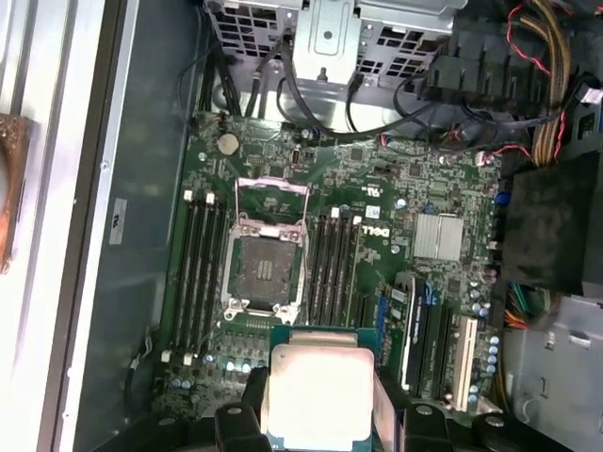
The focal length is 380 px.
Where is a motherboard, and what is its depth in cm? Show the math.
Location: (302, 228)
Edges: (170, 261), (490, 302)
Size in the image = √((490 - 170)² + (302 - 261)²) = 323 px
Real size ≈ 30.9 cm
Depth = focal length × real size / size in the image = 380 × 30.9 / 323 = 36.4 cm
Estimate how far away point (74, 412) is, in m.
0.202
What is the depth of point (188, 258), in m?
0.352
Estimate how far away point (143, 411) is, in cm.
33.2
